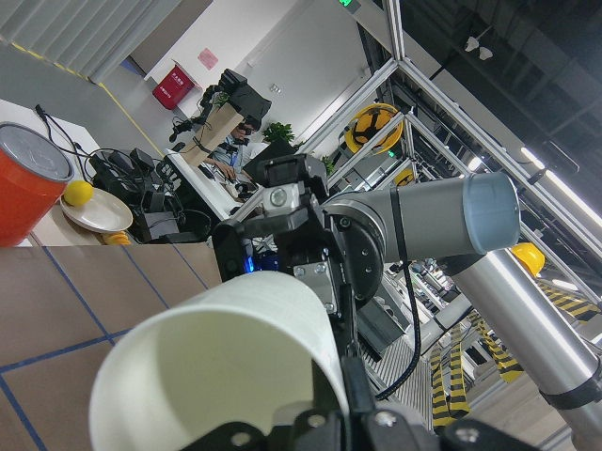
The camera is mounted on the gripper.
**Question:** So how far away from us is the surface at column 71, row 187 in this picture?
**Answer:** 115.3 cm.

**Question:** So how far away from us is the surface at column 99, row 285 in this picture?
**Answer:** 94.0 cm.

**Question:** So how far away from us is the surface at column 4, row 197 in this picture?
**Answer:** 81.2 cm.

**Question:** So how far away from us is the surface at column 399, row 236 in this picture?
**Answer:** 41.3 cm.

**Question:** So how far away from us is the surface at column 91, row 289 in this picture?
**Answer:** 91.1 cm.

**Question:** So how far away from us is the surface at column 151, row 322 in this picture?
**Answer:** 14.3 cm.

